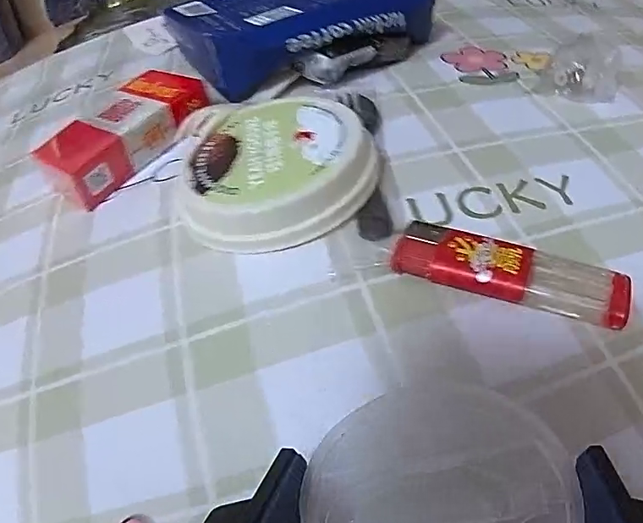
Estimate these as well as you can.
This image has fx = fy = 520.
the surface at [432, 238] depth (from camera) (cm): 17.8
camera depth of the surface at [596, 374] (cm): 14.3
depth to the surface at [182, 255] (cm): 20.7
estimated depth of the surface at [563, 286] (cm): 16.0
